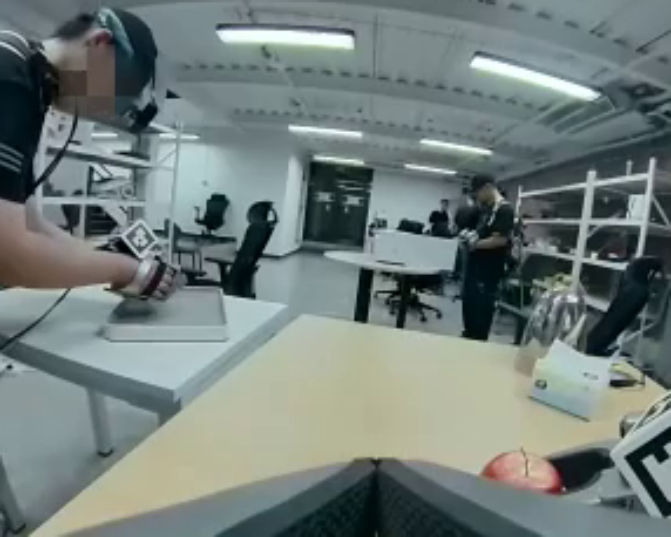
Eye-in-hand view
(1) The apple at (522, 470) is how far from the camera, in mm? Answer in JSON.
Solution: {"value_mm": 259}
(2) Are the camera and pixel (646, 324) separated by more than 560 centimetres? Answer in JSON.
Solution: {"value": false}
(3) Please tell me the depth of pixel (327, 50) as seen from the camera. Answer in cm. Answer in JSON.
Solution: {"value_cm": 356.7}
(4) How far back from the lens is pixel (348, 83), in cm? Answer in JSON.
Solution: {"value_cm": 422.9}
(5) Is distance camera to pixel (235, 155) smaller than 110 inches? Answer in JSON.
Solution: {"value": false}
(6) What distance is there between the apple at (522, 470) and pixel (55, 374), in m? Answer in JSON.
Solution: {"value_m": 0.791}
